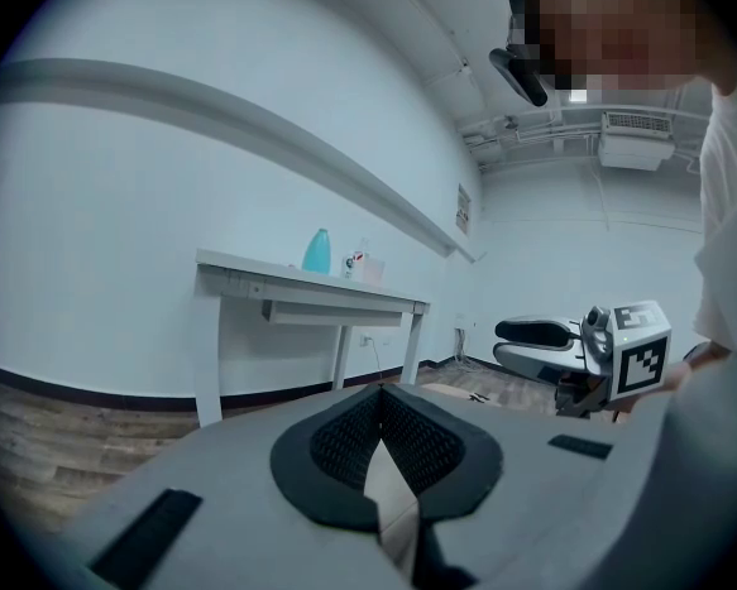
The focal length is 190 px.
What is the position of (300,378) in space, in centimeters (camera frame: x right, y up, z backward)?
(-42.5, -51.7, -110.4)

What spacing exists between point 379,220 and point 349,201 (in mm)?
293

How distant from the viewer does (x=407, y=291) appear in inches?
67.08

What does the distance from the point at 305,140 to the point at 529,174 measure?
312.2cm

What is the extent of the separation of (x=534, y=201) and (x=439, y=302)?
2.06 m

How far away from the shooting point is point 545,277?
185.3cm

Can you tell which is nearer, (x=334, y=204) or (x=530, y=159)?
(x=334, y=204)

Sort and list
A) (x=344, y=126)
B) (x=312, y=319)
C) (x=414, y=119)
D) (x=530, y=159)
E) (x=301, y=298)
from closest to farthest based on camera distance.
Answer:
(x=301, y=298)
(x=312, y=319)
(x=344, y=126)
(x=414, y=119)
(x=530, y=159)

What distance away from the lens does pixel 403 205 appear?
1410mm

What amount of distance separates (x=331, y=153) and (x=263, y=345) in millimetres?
1126

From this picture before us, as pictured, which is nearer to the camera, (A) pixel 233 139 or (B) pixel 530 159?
(A) pixel 233 139

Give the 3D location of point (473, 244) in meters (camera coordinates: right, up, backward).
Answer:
(1.445, 0.701, -2.380)

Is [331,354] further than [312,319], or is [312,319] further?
[331,354]

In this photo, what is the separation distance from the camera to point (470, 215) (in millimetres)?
2251

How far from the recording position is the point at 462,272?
2321mm

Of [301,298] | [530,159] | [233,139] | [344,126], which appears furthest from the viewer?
[530,159]

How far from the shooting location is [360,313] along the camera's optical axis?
635mm

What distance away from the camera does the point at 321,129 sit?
0.82 meters

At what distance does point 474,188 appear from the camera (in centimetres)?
230.5

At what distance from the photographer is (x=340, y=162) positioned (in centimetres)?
100.3

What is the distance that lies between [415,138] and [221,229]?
63.04 inches

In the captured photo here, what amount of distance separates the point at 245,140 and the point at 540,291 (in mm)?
3085

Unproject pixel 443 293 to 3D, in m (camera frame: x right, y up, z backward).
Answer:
(0.872, 0.013, -2.141)
